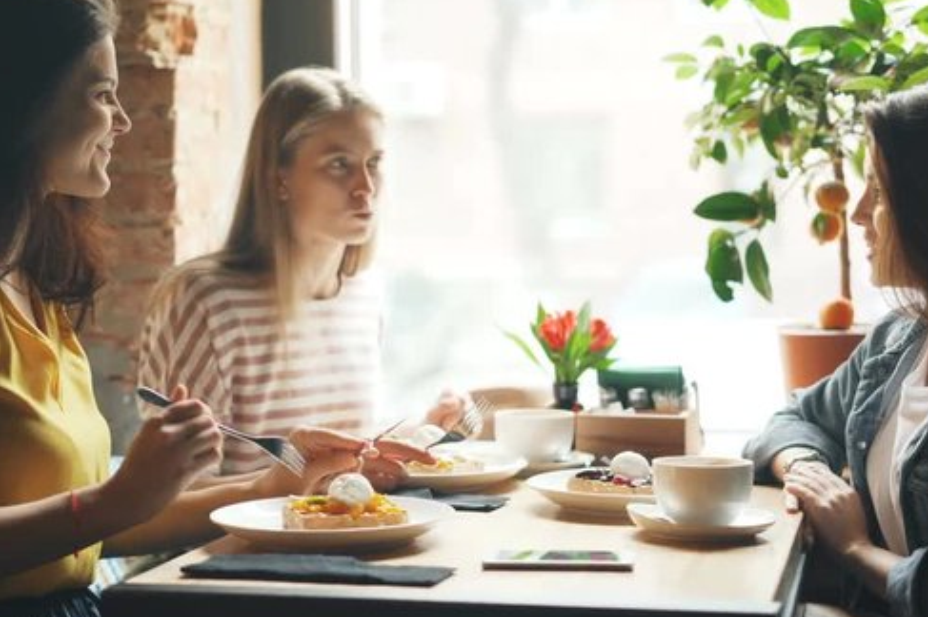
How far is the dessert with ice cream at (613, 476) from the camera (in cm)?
175.1
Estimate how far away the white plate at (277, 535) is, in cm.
147.8
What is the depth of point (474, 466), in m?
1.868
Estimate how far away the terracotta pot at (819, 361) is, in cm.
238.5
